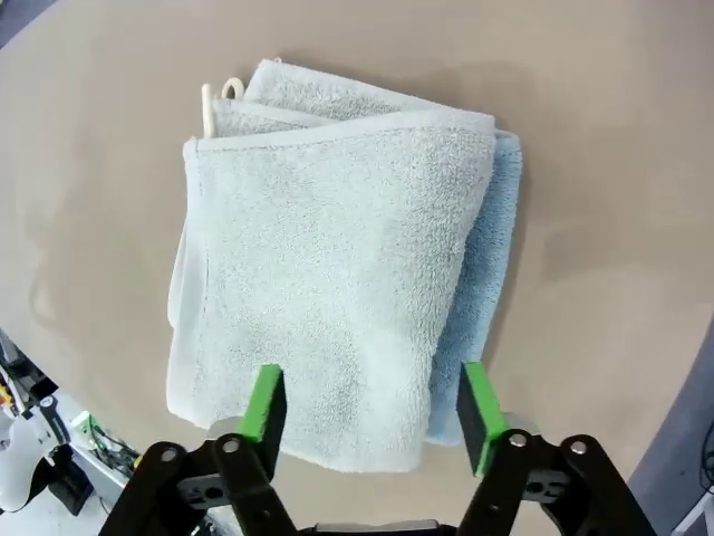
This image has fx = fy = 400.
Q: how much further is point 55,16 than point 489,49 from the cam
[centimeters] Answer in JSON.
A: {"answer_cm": 11.8}
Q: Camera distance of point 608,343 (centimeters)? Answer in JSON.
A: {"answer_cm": 19.0}
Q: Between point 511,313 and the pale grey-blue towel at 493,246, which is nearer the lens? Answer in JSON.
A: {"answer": "pale grey-blue towel at 493,246"}
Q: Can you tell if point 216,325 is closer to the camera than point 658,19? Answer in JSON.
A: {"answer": false}
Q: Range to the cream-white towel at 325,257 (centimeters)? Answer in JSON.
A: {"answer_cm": 20.3}
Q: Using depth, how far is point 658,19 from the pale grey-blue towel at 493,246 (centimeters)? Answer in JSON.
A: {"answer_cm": 14.5}
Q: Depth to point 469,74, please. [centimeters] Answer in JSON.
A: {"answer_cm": 17.5}
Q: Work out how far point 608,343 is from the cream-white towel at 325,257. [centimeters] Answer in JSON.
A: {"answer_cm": 16.0}
